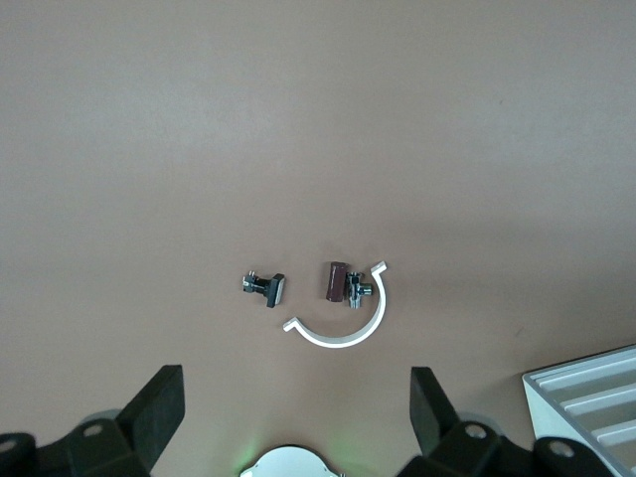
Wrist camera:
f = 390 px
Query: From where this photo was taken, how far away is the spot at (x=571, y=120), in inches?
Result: 23 in
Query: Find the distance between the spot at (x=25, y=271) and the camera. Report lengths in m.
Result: 0.64 m
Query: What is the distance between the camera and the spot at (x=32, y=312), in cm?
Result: 66 cm
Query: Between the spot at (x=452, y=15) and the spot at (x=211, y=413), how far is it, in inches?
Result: 30 in
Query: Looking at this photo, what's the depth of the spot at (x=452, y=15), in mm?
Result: 561 mm
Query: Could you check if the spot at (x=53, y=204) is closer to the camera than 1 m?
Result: Yes
